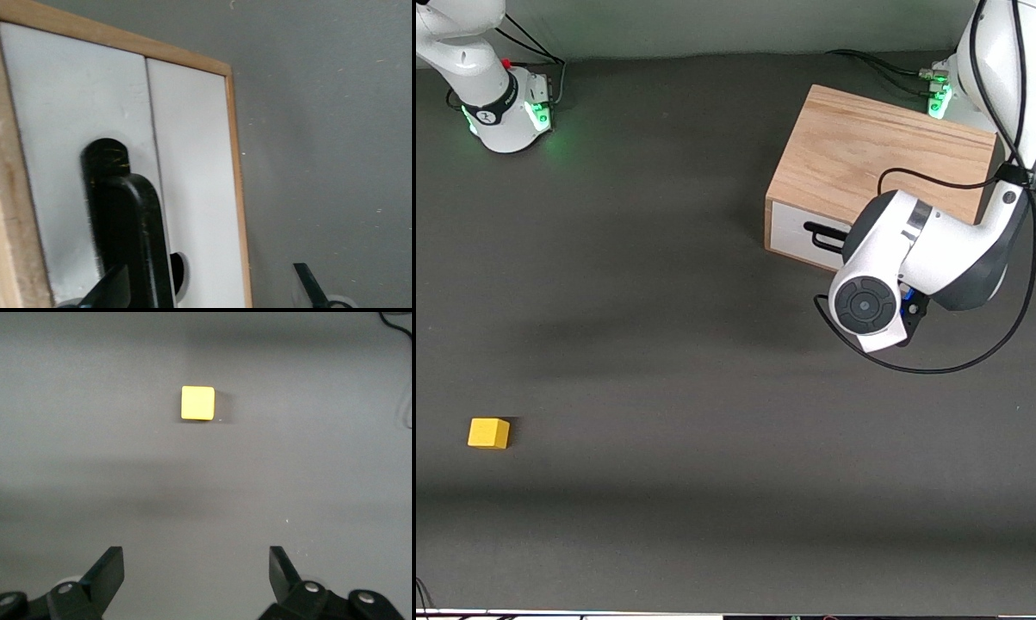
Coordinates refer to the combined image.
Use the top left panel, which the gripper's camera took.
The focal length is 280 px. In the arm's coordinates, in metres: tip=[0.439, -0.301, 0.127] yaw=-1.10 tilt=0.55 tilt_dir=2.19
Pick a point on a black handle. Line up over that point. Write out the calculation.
Black handle: at (136, 239)
Going straight down, the gripper lands at: (288, 219)
Offset right in the picture ≈ -0.025 m
Offset up in the picture ≈ 0.033 m (measured parallel to the ground, though from here the point appears below the landing spot)
Picture right, in the arm's axes = (cos(yaw), sin(yaw)) = (cos(-1.10), sin(-1.10)) = (0.454, -0.891)
Picture up, in the arm's axes = (-sin(yaw), cos(yaw)) = (0.891, 0.454)
Move = offset right · picture right + offset up · picture up = -0.025 · (0.454, -0.891) + 0.033 · (0.891, 0.454) = (0.018, 0.037) m
New position = tip + move = (0.439, -0.301) + (0.018, 0.037) = (0.457, -0.264) m
Length of the move = √(0.018² + 0.037²) = 0.041 m
Lined up before moving (within 0.02 m)? 0.041 ≥ 0.02, so no
